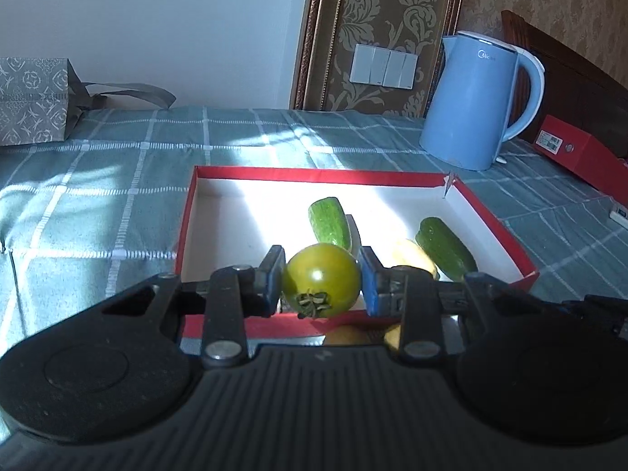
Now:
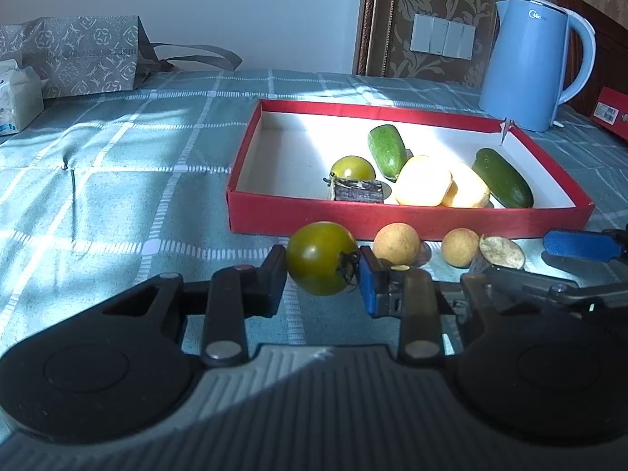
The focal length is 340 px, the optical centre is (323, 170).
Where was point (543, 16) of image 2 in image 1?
[492, 56]
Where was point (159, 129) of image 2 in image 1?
[93, 196]
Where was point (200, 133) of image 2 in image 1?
[135, 203]
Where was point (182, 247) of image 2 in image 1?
hidden
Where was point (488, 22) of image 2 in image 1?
[431, 49]
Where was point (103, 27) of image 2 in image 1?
[32, 71]
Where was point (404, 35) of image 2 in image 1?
[344, 66]
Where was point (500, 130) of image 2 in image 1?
[443, 183]
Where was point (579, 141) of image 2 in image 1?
[522, 176]
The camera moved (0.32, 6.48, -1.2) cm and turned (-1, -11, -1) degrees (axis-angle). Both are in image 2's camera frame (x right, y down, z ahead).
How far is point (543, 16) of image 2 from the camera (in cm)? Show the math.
In image 1: (492, 56)
Lens distortion: too large to triangulate
Depth ≈ 43.3 cm
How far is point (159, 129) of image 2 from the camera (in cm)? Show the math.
In image 1: (93, 196)
Lens distortion: too large to triangulate
Depth ≈ 35.5 cm
